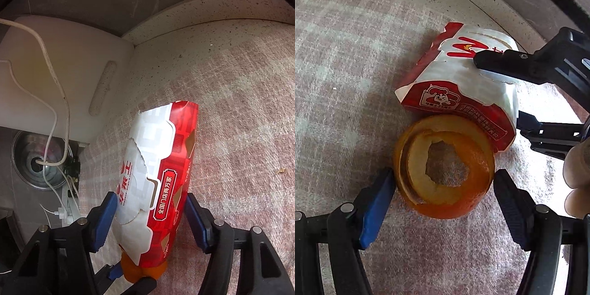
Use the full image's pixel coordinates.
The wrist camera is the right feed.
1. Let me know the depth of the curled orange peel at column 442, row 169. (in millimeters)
145 millimeters
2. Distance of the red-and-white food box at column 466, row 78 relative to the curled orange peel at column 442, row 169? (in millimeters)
70 millimeters
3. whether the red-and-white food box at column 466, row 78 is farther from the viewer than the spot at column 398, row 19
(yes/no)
no
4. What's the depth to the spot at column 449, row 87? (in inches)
4 inches
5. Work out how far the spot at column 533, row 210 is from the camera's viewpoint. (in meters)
0.08 meters
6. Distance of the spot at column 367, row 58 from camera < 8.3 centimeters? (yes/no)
no
